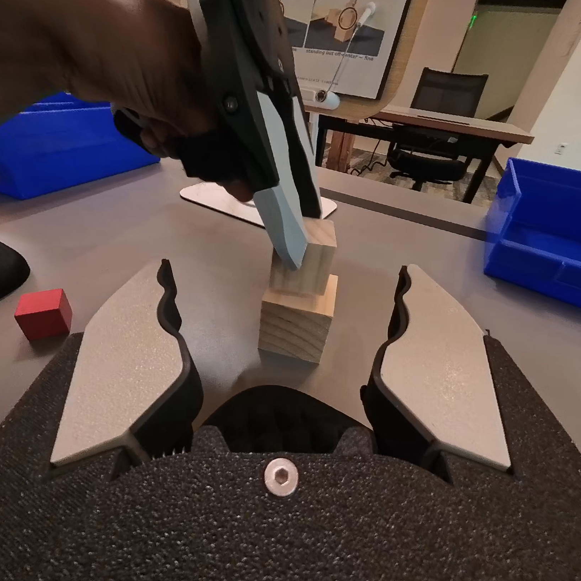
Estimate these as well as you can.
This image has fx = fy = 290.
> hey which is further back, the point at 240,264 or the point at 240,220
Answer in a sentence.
The point at 240,220 is further away.
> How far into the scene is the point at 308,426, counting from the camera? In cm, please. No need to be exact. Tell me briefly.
17 cm from the camera.
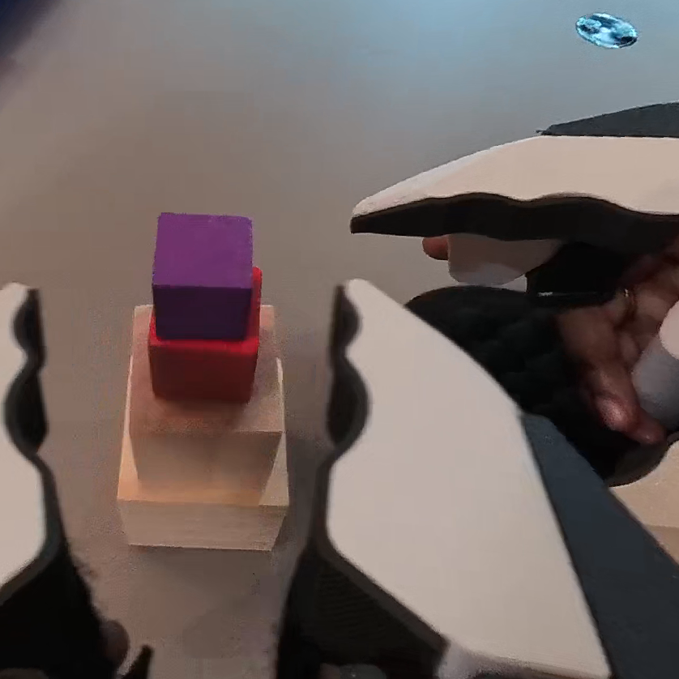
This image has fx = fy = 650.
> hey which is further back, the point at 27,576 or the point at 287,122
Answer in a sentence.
The point at 287,122 is further away.
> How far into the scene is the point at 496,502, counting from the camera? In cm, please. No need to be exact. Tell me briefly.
8 cm from the camera.
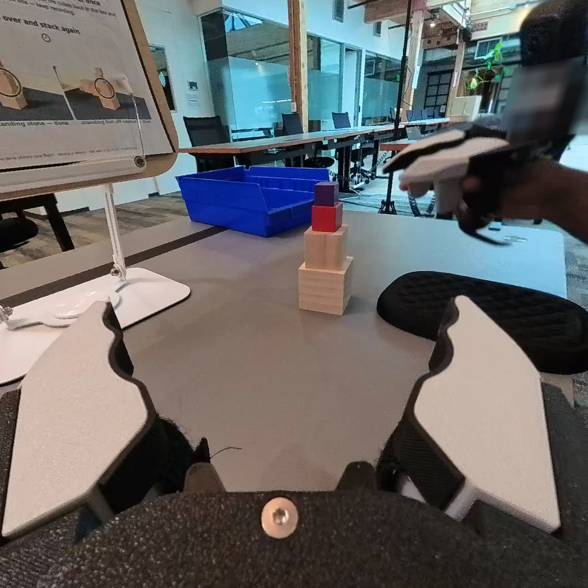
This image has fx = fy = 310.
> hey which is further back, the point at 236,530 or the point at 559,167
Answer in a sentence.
The point at 559,167 is further away.
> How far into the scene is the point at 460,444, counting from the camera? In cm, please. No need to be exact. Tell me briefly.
6 cm from the camera.
